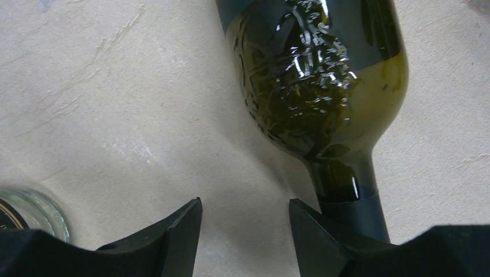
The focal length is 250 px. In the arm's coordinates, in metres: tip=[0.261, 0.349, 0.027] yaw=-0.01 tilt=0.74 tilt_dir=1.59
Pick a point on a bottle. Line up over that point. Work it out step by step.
Bottle: pixel (319, 50)
Spot straight below the gripper: (246, 197)
Offset right in the image ≈ 0.030 m
Offset up in the image ≈ 0.070 m
Image right, in the arm's axes = (cos(yaw), sin(yaw)) = (cos(-0.01), sin(-0.01)) = (1.000, -0.010)
Image up, in the arm's axes = (-sin(yaw), cos(yaw)) = (0.010, 1.000)
Move = offset right × image right + offset up × image up = 0.030 × (1.000, -0.010) + 0.070 × (0.010, 1.000) = (0.031, 0.070) m
Goal = tip + move = (0.261, 0.349) + (0.031, 0.070) = (0.292, 0.419) m
Length of the move = √(0.031² + 0.070²) = 0.077 m
Already lined up (within 0.02 m)? 0.077 ≥ 0.02, so no
